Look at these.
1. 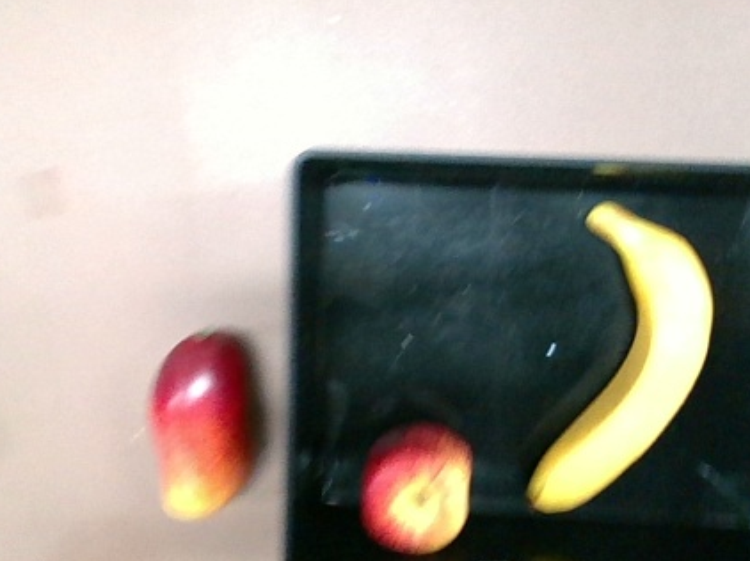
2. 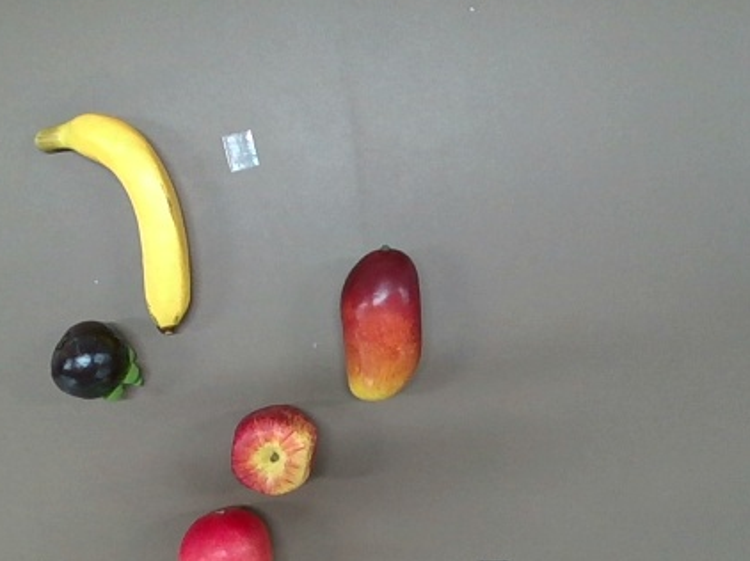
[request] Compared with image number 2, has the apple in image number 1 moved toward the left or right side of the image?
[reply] right
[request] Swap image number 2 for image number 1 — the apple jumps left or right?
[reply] right
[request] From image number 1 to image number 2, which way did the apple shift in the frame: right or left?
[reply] left
